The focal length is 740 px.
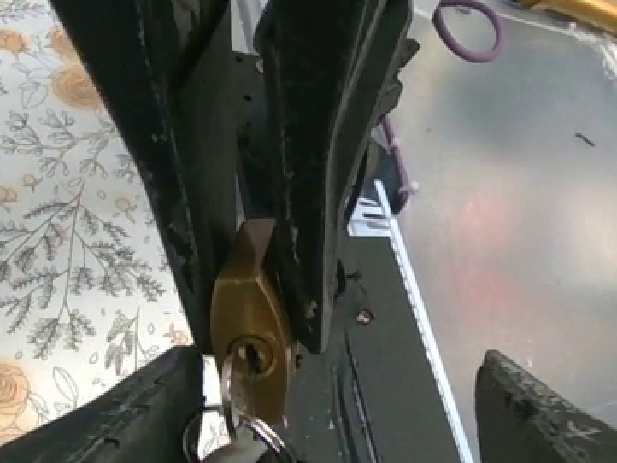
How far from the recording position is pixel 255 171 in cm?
50.2

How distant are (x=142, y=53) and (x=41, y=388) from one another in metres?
0.303

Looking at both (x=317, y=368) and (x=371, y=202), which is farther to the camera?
(x=371, y=202)

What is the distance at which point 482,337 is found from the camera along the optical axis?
51.1cm

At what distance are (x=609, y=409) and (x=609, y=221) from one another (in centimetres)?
20.8

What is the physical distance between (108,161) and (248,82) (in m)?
0.110

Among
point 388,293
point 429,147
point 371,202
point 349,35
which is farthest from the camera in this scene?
point 429,147

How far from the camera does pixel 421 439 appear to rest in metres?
0.435

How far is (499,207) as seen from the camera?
1.991ft

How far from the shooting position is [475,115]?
673mm

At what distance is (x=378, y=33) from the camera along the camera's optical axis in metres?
0.149

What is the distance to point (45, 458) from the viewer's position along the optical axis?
0.088 metres

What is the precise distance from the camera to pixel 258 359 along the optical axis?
0.420ft

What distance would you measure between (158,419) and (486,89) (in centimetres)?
65.0

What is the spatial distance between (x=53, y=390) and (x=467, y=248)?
0.321 m

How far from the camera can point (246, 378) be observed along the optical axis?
4.96 inches

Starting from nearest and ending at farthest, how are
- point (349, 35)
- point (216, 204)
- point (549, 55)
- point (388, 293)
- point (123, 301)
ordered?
1. point (349, 35)
2. point (216, 204)
3. point (123, 301)
4. point (388, 293)
5. point (549, 55)

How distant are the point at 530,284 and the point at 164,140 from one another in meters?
0.495

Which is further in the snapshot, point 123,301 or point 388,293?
point 388,293

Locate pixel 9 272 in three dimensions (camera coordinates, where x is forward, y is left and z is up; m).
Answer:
(0.402, 0.160, -0.023)

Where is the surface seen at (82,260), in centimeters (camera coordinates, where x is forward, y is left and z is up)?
(42.3, 12.7, -1.7)

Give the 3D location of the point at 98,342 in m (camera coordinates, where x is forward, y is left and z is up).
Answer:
(0.397, 0.112, -0.060)

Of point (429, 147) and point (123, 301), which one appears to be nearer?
point (123, 301)
